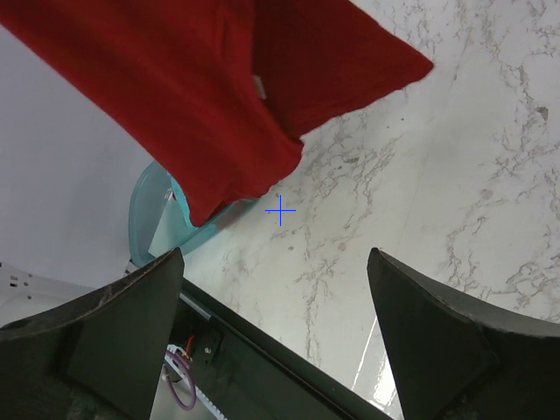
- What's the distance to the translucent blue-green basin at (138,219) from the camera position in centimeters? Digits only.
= 79.2
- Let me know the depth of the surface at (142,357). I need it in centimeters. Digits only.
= 10.5
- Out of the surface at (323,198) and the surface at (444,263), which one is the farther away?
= surface at (323,198)
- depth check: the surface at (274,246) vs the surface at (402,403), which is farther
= surface at (274,246)
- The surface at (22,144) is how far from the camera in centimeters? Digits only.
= 66.6
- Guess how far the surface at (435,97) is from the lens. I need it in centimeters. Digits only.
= 46.7
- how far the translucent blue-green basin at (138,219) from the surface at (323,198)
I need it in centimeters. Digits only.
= 47.0
